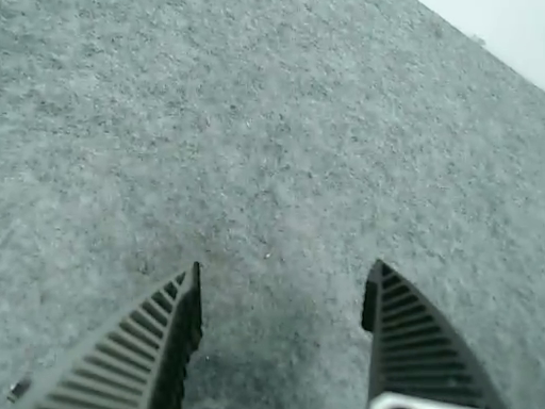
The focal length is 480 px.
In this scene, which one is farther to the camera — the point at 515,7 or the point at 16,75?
the point at 515,7

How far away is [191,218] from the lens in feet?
0.548

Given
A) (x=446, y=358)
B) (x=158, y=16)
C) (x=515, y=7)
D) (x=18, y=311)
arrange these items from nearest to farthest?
(x=446, y=358) → (x=18, y=311) → (x=158, y=16) → (x=515, y=7)

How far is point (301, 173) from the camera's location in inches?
7.96

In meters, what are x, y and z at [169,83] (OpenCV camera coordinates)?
(-0.039, -0.046, 0.181)

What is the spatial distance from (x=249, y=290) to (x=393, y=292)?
0.218 feet

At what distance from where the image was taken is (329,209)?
0.203 metres

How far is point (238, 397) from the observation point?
15.5 centimetres

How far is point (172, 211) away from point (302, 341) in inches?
2.55

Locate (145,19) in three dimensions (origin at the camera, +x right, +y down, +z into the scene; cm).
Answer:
(-5.0, -7.2, 18.5)

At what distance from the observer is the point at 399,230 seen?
0.221 m

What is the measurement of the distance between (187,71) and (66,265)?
8.9cm

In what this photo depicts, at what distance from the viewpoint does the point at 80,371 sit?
8.6 cm

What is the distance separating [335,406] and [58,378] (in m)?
0.114

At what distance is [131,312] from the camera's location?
102 millimetres

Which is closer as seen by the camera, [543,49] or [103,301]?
[103,301]

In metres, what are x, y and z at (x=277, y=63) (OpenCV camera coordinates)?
(0.002, -0.064, 0.219)

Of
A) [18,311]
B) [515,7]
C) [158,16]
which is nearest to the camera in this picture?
[18,311]

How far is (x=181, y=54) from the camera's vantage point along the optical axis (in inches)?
7.45

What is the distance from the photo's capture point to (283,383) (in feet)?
0.540

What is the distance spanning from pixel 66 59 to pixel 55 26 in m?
0.013

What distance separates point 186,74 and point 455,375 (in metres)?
0.145

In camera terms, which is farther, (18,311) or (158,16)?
(158,16)
